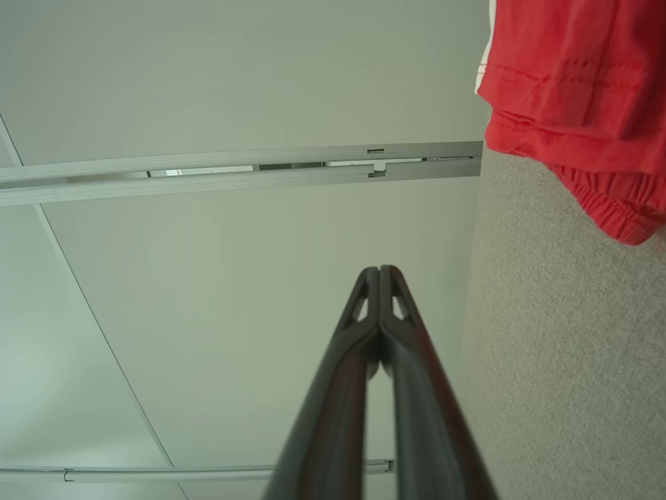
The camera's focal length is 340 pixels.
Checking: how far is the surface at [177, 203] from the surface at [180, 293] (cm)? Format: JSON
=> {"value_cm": 21.6}
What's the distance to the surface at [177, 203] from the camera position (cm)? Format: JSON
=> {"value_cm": 69.9}
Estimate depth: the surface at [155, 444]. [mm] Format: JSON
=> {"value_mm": 1071}
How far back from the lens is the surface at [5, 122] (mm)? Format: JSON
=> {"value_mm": 647}
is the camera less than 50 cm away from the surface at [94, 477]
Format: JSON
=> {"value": false}
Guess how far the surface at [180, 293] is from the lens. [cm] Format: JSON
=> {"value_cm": 79.8}
